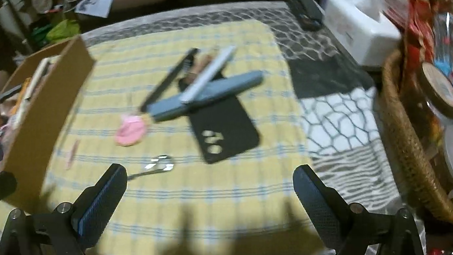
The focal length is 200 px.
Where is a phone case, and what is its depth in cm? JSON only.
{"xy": [225, 130], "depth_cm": 26.3}
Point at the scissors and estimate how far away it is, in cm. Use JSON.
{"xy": [155, 166], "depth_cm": 24.3}
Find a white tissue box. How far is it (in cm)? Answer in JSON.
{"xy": [359, 28], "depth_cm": 25.9}
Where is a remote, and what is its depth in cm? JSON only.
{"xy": [305, 12], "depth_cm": 42.1}
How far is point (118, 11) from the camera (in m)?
0.945
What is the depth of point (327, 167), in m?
0.208
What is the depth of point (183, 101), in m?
0.270
